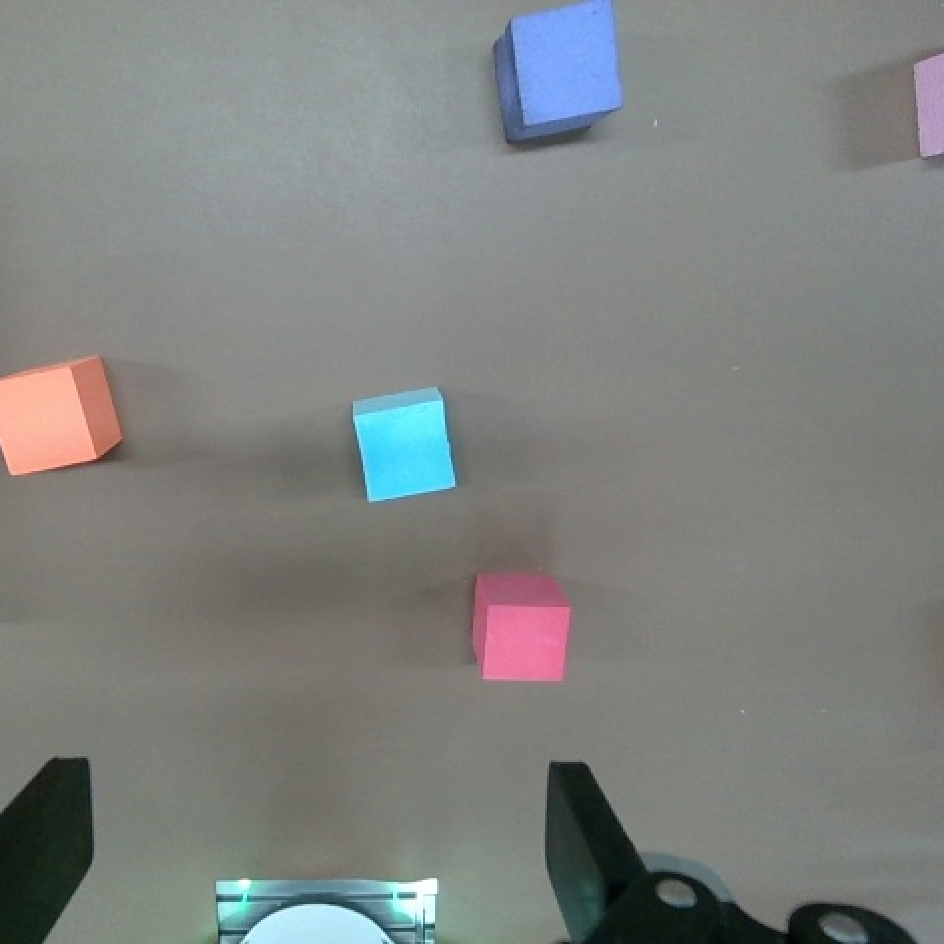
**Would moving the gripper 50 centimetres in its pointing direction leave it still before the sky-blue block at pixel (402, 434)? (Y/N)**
N

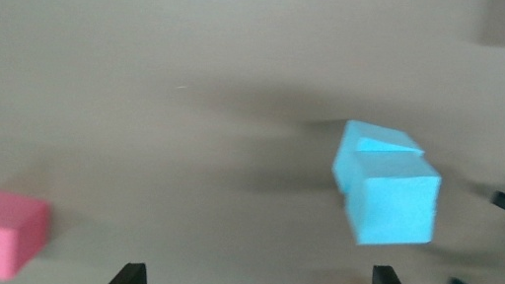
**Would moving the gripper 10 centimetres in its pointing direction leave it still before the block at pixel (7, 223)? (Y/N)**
Y

